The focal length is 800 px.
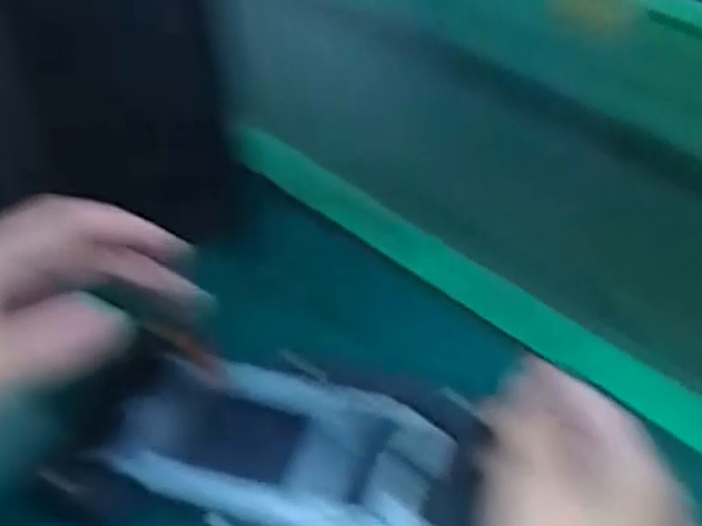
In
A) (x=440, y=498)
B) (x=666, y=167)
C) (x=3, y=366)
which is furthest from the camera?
(x=666, y=167)

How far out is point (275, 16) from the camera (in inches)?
33.56

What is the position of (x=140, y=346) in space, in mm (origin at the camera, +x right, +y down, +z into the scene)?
(-110, 44, 422)

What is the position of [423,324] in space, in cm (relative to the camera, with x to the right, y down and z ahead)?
(4.1, 3.5, 44.9)

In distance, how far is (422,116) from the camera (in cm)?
89.7

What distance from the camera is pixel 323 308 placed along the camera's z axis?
0.46 m

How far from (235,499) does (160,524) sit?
0.04m

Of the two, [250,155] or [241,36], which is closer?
[250,155]

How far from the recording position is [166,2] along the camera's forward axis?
26.26 inches

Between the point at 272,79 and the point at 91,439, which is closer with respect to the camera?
the point at 91,439

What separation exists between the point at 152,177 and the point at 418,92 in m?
0.42

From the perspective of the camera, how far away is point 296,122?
90.6 centimetres

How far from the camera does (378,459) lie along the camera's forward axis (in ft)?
1.22

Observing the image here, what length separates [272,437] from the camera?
37.9 cm

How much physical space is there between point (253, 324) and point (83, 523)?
137 mm

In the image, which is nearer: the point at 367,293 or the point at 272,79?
the point at 367,293

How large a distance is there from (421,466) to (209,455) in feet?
0.32

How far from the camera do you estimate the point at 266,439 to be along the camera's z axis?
0.38 metres

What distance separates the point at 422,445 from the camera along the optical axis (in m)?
0.37

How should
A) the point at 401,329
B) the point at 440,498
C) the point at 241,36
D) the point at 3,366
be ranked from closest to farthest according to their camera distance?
the point at 3,366 < the point at 440,498 < the point at 401,329 < the point at 241,36

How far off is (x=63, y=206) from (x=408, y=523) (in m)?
0.20

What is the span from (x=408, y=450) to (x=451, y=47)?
0.58 metres

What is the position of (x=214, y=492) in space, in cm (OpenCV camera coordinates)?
(-6.1, 10.3, 35.8)
